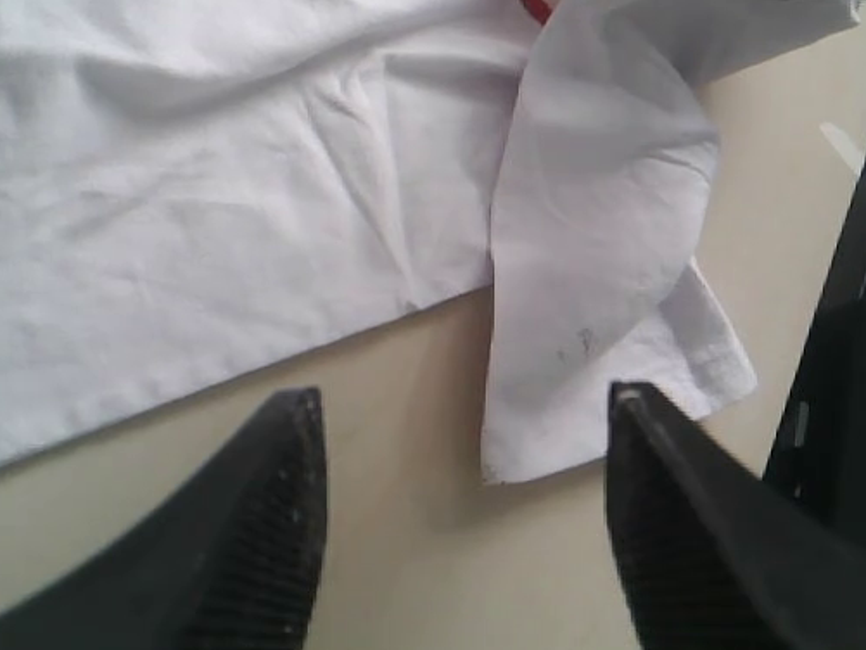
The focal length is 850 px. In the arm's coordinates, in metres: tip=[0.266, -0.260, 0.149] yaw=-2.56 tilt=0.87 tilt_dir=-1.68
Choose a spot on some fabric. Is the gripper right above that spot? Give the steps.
Fabric: pixel (213, 76)
Where the gripper would land: (115, 452)
Gap right in the image ≈ 0.020 m
Gap up in the image ≈ 0.125 m
Image right, in the arm's axes = (cos(yaw), sin(yaw)) = (cos(-2.56), sin(-2.56)) = (-0.836, -0.549)
Image up, in the arm's axes = (-sin(yaw), cos(yaw)) = (0.549, -0.836)
Move = gap right × image right + gap up × image up = 0.020 × (-0.836, -0.549) + 0.125 × (0.549, -0.836) = (0.052, -0.115) m
Goal = tip + move = (0.266, -0.260) + (0.052, -0.115) = (0.318, -0.375) m
Distance to move = √(0.052² + (-0.115)²) = 0.126 m
Lined up (within 0.02 m)? 0.126 ≥ 0.02, so no
